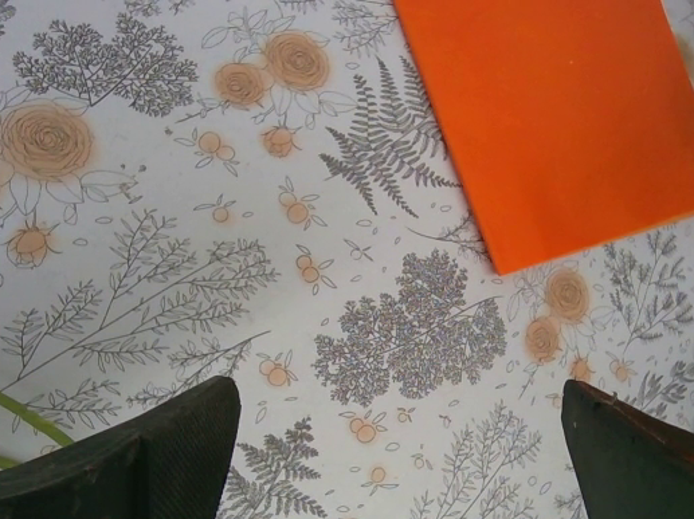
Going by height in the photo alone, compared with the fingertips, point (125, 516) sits lower.
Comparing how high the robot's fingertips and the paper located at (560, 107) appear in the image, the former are lower.
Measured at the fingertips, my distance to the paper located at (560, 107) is 33.4 cm.
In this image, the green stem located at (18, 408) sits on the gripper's left.
